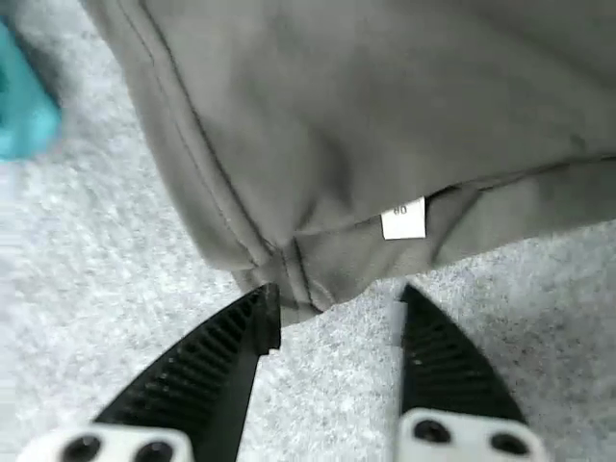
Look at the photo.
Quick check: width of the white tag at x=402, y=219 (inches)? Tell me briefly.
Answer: Approximately 0.7 inches.
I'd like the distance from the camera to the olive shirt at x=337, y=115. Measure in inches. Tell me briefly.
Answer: It's about 6.3 inches away.
